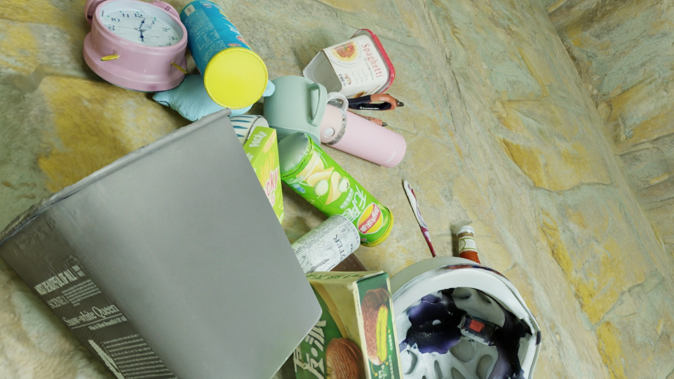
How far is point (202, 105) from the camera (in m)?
0.622
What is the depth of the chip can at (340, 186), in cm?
68.9
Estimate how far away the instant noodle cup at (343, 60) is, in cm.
85.1
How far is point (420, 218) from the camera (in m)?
0.892
